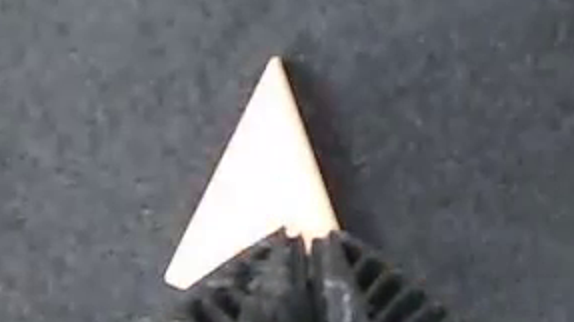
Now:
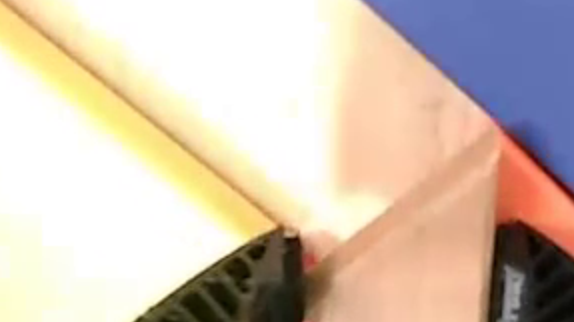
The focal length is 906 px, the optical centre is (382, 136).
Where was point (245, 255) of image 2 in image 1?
on the gripper
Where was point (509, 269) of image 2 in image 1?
on the gripper
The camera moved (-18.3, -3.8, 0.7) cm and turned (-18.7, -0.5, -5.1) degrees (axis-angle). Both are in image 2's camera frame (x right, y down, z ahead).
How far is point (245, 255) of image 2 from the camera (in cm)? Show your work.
In image 1: it moves with the camera, so can't triangulate
Depth ≈ 12.1 cm
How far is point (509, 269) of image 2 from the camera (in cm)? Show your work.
In image 1: it moves with the camera, so can't triangulate
Depth ≈ 11.9 cm
